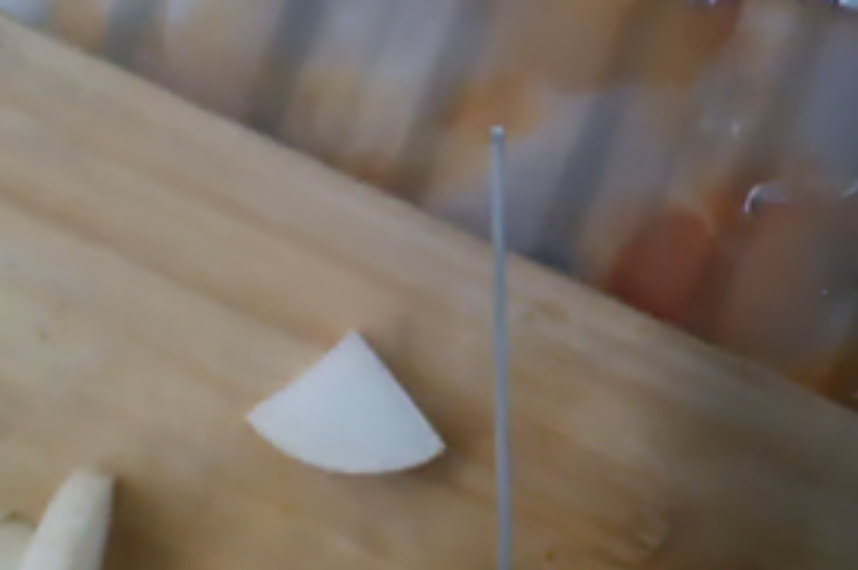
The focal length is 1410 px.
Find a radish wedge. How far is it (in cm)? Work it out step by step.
Position in the image: (346, 424)
Endpoints: (303, 377), (378, 470)
Apparent span = sqrt((378 - 303)^2 + (470 - 377)^2) = 119 px
Real span: about 2.7 cm
Distance = focal length * real span / apparent span = 1410 * 2.7 / 119 = 32.0 cm
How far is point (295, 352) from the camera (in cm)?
33.2
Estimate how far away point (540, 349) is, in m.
0.331
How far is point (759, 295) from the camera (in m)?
0.346
